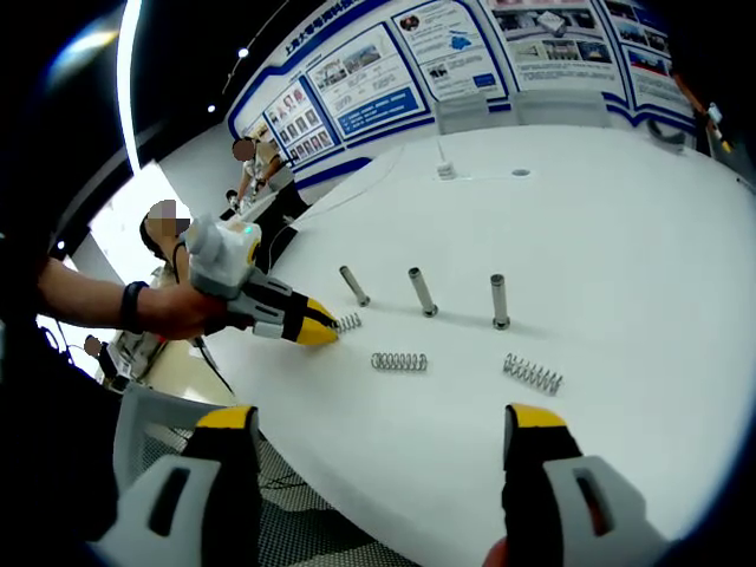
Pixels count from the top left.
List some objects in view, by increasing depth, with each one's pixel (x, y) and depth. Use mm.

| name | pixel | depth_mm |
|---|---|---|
| metal pin | [501, 320] | 207 |
| metal pin | [430, 310] | 256 |
| metal pin | [363, 299] | 314 |
| gray mesh chair | [471, 111] | 1456 |
| blue white display board | [298, 124] | 2582 |

